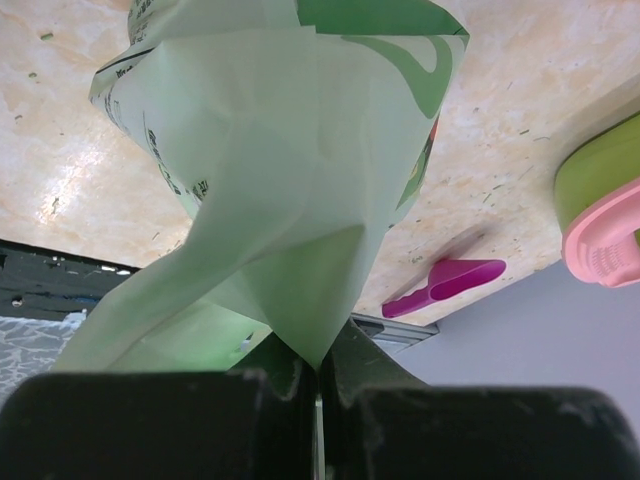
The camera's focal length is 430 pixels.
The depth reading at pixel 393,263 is 58.5cm.
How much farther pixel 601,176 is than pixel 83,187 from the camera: 10.1cm.
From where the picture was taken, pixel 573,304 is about 80.4cm away.
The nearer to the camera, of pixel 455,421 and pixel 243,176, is pixel 455,421.
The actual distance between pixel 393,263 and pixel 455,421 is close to 56.1cm.
